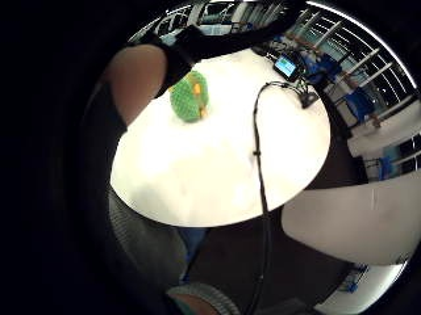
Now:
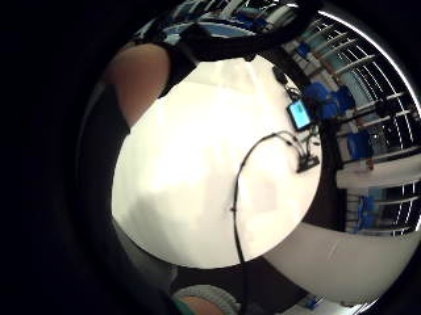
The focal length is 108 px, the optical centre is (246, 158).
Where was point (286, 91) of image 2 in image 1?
[266, 58]
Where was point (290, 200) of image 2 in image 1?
[307, 132]
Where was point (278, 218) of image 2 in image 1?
[302, 150]
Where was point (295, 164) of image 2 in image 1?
[298, 102]
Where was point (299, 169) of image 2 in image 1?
[303, 105]
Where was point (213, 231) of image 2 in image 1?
[230, 165]
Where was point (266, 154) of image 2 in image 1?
[266, 95]
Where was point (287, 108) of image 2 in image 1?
[273, 67]
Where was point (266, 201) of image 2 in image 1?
[282, 131]
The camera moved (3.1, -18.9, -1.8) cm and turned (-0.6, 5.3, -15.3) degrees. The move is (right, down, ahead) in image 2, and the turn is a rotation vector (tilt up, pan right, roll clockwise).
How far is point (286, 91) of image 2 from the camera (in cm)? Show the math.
In image 1: (266, 58)
Lens distortion: too large to triangulate
Depth by eye ≈ 47.6 cm
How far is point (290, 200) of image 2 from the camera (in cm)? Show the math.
In image 1: (307, 132)
Lens distortion: too large to triangulate
Depth by eye ≈ 35.2 cm
